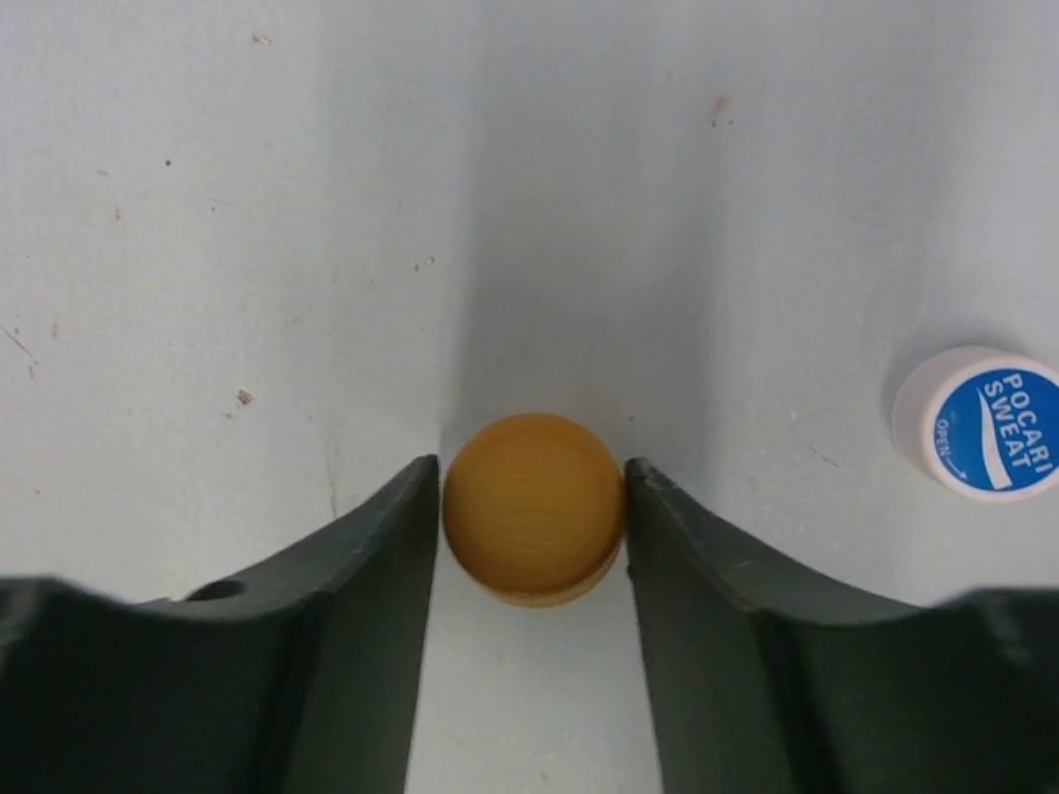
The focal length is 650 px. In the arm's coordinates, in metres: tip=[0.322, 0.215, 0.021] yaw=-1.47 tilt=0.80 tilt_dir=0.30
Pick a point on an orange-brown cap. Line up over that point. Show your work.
Orange-brown cap: pixel (535, 507)
Where the gripper would land: (531, 474)
Gap right in the picture ≈ 0.005 m
Gap up in the picture ≈ -0.002 m
Picture right, in the arm's axes = (cos(yaw), sin(yaw)) = (cos(-1.47), sin(-1.47)) = (0.101, -0.995)
Picture up, in the arm's axes = (-sin(yaw), cos(yaw)) = (0.995, 0.101)
Move = gap right · picture right + gap up · picture up = 0.005 · (0.101, -0.995) + (-0.002) · (0.995, 0.101) = (-0.001, -0.005) m
Target = tip + move = (0.322, 0.215) + (-0.001, -0.005) = (0.321, 0.210) m
Length of the move = √((-0.001)² + (-0.005)²) = 0.005 m
Lined up before moving (within 0.02 m)? 0.005 < 0.02, so yes
